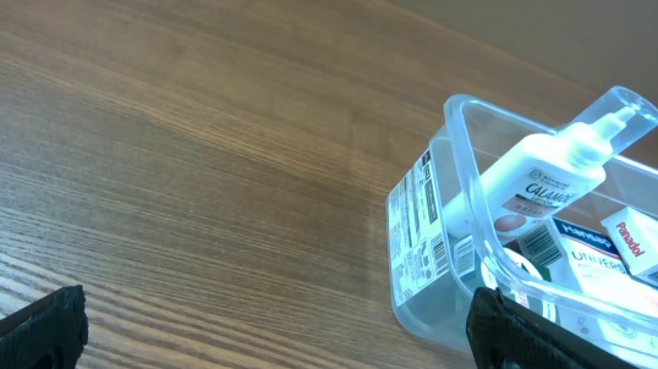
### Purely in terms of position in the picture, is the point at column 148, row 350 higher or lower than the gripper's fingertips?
lower

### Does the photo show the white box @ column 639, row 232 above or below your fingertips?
above

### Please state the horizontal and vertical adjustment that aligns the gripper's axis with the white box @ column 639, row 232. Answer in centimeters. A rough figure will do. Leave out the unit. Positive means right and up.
25, -9

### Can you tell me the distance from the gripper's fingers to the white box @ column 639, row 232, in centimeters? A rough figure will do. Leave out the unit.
31

